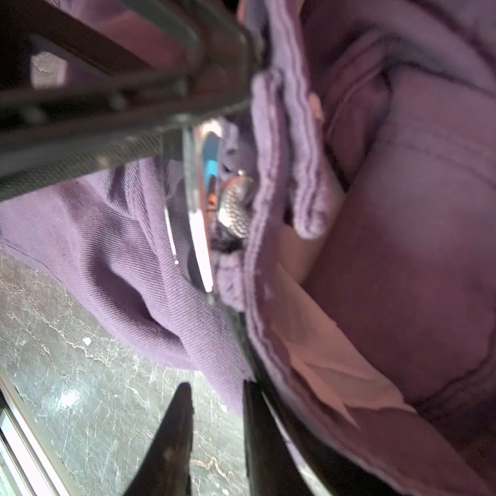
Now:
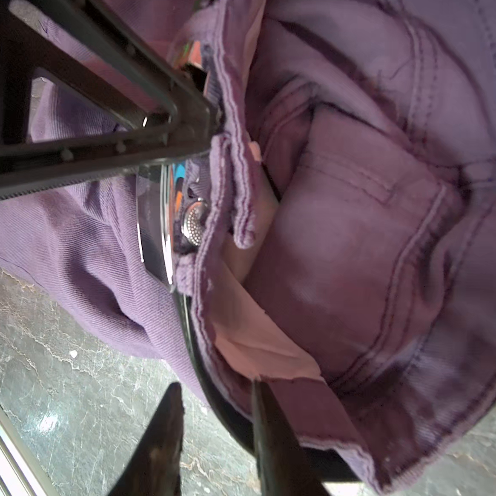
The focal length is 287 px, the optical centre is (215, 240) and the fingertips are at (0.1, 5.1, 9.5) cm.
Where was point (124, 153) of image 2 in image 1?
[123, 110]
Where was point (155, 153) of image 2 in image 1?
[170, 109]
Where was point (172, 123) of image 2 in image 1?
[191, 62]
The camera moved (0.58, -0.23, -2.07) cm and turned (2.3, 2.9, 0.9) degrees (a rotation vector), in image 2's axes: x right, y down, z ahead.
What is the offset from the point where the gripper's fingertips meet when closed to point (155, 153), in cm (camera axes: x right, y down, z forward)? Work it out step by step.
Same point in image 1: (170, 109)
Lens distortion: small
Without the rotation = (170, 109) rotated by (-2.3, -2.9, -0.9) degrees = (154, 122)
Parallax in y = 122 − 153 = -31 px
Pixels from centre = 122 − 240 = -118 px
Depth = (focal length × move down − pixels from centre × move ahead) ÷ parallax = (287 × (-0.23) − (-118) × (-2.07)) ÷ (-31) = (-66.01 − 244.26) ÷ (-31) = -310.27 ÷ (-31) = 10.0 cm
Right of the camera ≈ -2.1 cm
Down from the camera ≈ -2.8 cm
From the fingertips = (right, down, depth) − fingertips = (-2.1, -2.8, 10.0) − (0.1, 5.1, 9.5) = (-2.2, -7.9, 0.5) cm
Between the fingers? no
